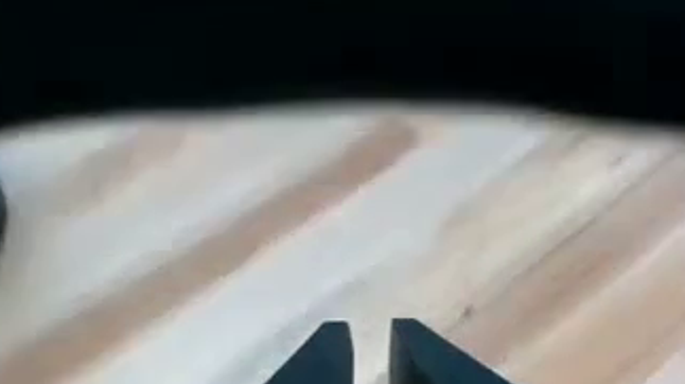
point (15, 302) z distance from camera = 36.7cm
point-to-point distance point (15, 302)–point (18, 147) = 11.5cm
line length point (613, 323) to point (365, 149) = 16.9cm
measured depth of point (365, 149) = 41.9cm
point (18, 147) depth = 43.4cm
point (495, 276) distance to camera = 36.4cm
